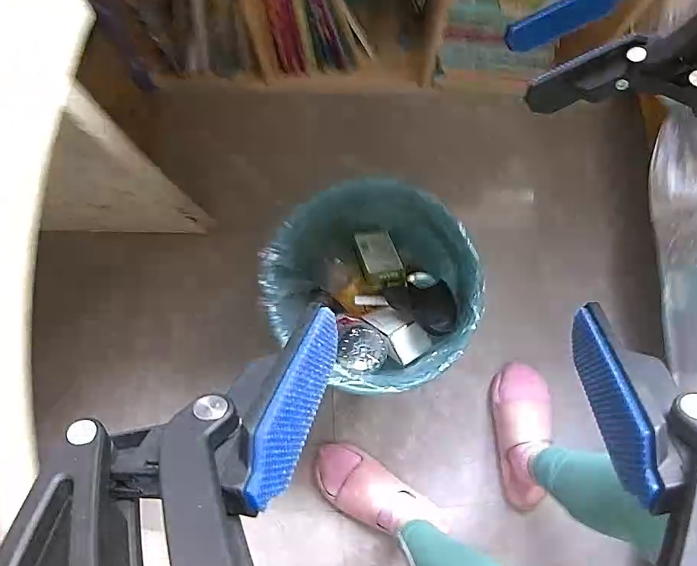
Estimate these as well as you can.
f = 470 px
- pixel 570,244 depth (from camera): 78.1cm.
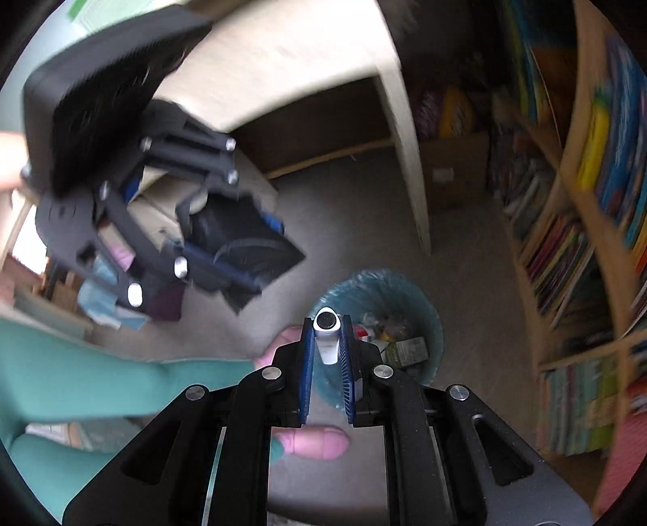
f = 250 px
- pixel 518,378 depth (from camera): 42.4cm.
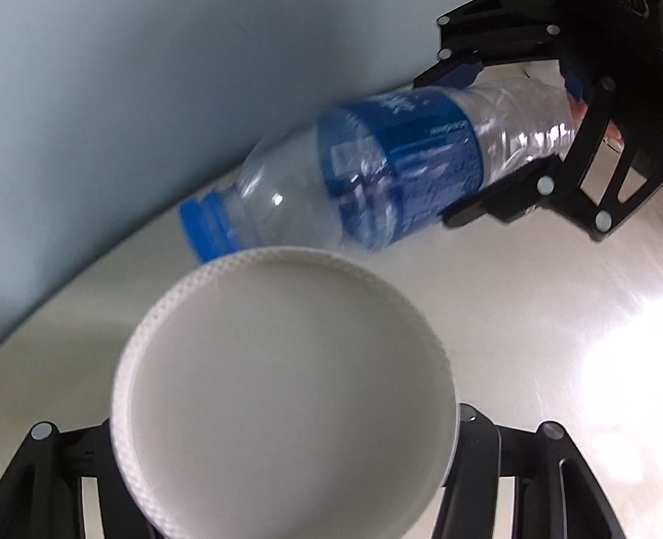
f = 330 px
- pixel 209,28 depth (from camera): 11.7cm.
